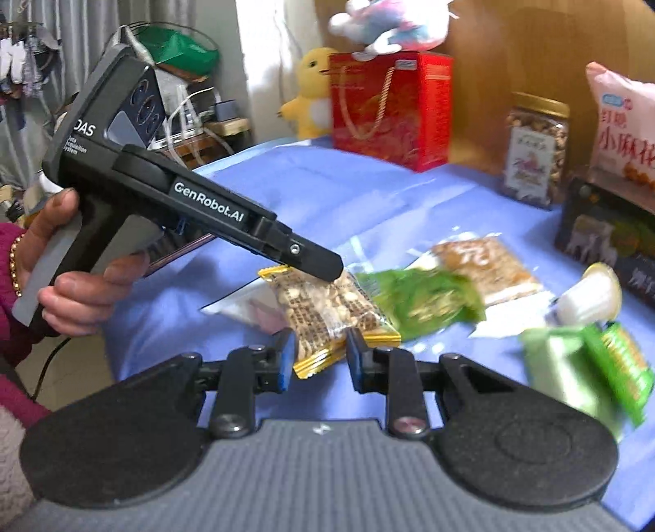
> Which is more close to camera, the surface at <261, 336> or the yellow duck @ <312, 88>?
the surface at <261, 336>
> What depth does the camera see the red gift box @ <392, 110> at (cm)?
43.6 cm
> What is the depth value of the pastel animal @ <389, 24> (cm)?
33.7 cm
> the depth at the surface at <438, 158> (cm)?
47.7 cm
